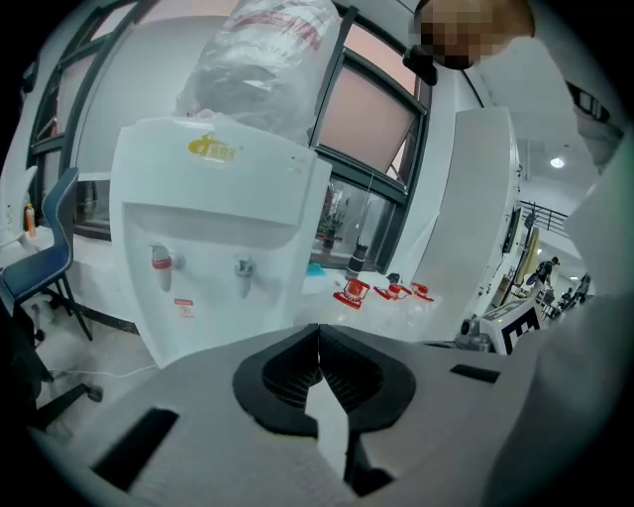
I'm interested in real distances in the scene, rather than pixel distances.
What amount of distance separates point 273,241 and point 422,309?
92.6cm

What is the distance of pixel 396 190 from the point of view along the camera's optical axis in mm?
1019

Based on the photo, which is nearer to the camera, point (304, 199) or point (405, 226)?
point (304, 199)

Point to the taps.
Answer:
[161,262]

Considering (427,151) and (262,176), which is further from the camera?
(427,151)

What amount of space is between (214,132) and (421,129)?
61.52 inches

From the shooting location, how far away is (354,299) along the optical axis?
572 millimetres

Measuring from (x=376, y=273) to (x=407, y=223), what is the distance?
0.49 meters

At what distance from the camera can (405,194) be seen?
105.9 centimetres

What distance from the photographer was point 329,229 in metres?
1.14

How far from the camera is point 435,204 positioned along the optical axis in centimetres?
87.7

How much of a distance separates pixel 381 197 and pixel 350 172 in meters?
0.41

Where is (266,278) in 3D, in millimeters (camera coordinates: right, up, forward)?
(-85, -46, 243)

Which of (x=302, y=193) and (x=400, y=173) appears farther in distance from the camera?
(x=400, y=173)

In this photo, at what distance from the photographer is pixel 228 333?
0.818 ft

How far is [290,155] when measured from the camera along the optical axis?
6.34 inches

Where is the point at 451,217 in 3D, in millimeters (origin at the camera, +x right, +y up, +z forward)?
(872, 224, 769)

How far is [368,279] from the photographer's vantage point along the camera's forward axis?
1047 mm
